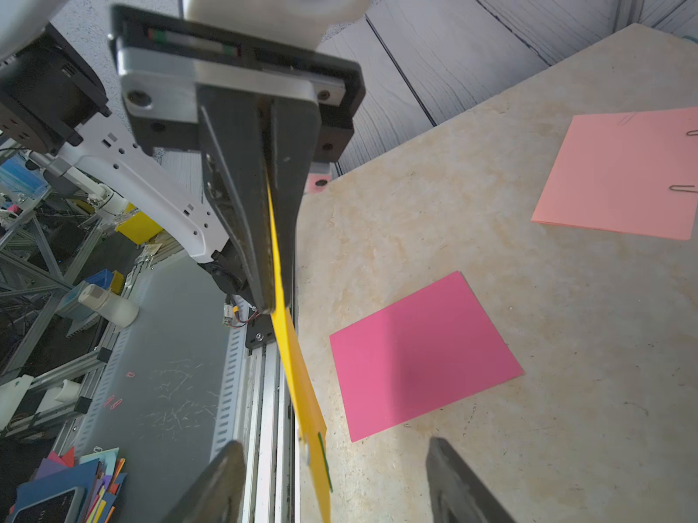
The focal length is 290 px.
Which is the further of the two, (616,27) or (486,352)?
(616,27)

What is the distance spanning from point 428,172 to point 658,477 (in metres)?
0.455

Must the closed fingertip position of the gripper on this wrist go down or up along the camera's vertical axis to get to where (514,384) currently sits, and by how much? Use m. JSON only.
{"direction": "down", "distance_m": 0.066}

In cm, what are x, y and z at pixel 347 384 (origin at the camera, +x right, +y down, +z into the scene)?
(-0.3, 15.5, 38.6)

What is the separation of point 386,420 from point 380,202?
0.356m

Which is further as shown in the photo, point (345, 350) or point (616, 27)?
point (616, 27)

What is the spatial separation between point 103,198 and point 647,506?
149.5cm

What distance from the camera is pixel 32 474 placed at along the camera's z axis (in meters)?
0.547

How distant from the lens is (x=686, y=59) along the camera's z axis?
456mm

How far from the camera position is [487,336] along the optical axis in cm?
34.9

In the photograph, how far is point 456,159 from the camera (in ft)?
1.775

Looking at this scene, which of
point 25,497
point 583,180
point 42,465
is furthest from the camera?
point 42,465

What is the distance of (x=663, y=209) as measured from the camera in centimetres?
35.1

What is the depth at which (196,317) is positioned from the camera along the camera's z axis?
0.603 metres

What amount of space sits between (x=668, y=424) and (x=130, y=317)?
36.05 inches

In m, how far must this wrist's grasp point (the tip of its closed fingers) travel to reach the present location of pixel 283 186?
0.092

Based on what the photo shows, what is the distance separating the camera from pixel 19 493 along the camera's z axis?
0.480m

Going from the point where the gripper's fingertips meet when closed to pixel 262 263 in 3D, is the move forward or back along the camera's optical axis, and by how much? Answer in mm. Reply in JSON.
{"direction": "forward", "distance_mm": 24}

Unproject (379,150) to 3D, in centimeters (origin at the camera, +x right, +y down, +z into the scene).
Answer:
(6.8, -23.1, 68.2)

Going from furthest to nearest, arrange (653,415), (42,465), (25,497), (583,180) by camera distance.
(42,465) → (25,497) → (583,180) → (653,415)

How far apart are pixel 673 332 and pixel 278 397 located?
451mm

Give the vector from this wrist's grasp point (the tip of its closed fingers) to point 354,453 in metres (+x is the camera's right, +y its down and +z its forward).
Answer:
(0.009, 0.156, 0.244)

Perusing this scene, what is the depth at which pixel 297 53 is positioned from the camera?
0.128 meters

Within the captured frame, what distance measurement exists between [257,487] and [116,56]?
42.2cm

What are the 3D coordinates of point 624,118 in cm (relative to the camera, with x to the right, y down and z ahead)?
(38.7, -18.7, 44.3)

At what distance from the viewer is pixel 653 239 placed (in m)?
0.338
